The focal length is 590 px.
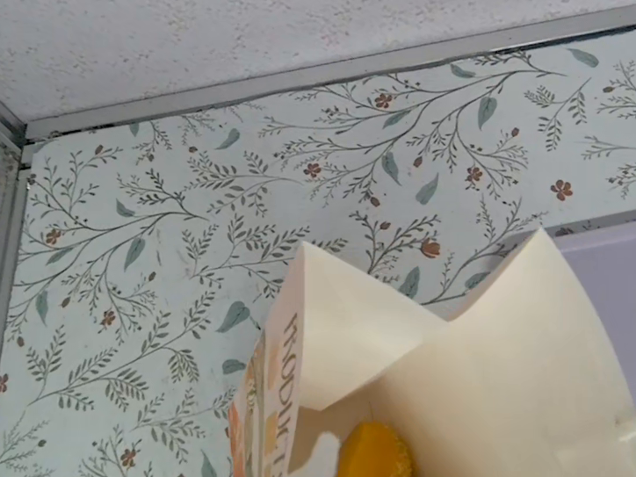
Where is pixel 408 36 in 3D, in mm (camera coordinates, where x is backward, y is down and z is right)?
(-592, -193, 89)

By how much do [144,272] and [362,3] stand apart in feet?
1.015

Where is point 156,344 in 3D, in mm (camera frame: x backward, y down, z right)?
(-507, 84, -139)

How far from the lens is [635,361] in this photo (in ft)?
1.418

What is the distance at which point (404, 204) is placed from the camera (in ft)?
1.686

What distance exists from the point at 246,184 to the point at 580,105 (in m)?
0.305

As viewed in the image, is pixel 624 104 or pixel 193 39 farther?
pixel 193 39

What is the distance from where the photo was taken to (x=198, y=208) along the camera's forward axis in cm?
55.0

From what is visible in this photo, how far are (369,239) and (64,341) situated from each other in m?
0.282

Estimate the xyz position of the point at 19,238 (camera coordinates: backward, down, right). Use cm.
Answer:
(-57.7, -0.1, -29.5)

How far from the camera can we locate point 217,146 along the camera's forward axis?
57.3 cm

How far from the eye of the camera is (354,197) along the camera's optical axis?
52.5 centimetres

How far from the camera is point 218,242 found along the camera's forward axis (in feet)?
1.748

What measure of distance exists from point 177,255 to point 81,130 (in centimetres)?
18.9

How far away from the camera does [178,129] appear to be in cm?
58.9

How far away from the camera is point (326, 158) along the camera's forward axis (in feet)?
1.789

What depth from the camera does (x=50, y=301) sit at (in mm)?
543

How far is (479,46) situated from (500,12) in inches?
1.56

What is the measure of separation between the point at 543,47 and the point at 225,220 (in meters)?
0.333

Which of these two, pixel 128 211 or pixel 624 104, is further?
pixel 128 211
